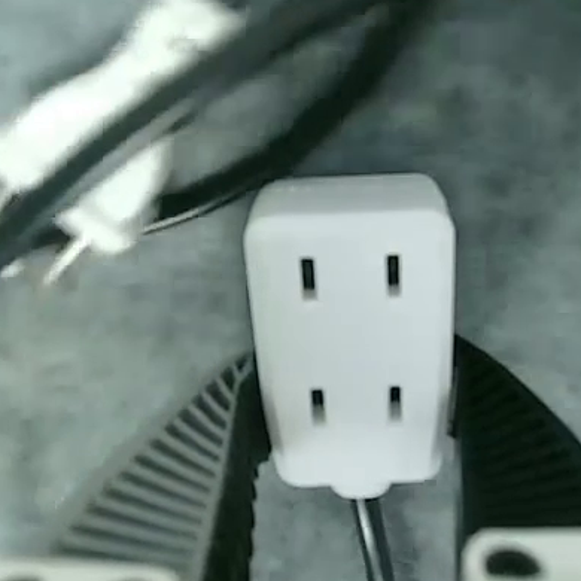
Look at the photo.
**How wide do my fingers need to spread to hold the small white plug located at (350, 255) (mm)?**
around 30 mm

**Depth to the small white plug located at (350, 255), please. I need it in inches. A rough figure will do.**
around 4 in

